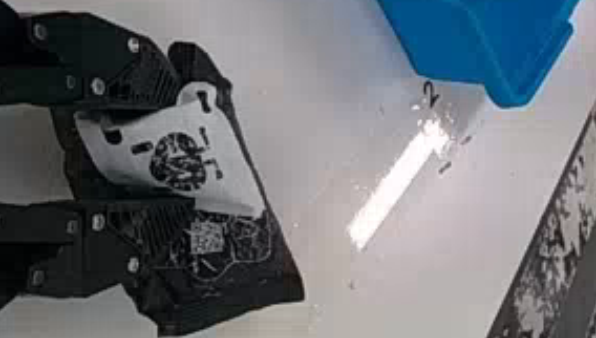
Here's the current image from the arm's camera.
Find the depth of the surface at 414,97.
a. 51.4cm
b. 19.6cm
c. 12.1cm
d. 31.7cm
d
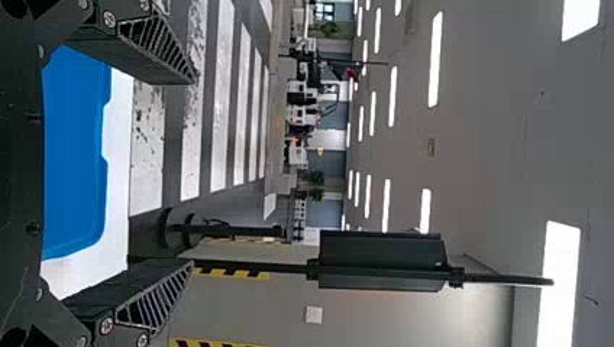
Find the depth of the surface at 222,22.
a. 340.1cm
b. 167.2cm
a
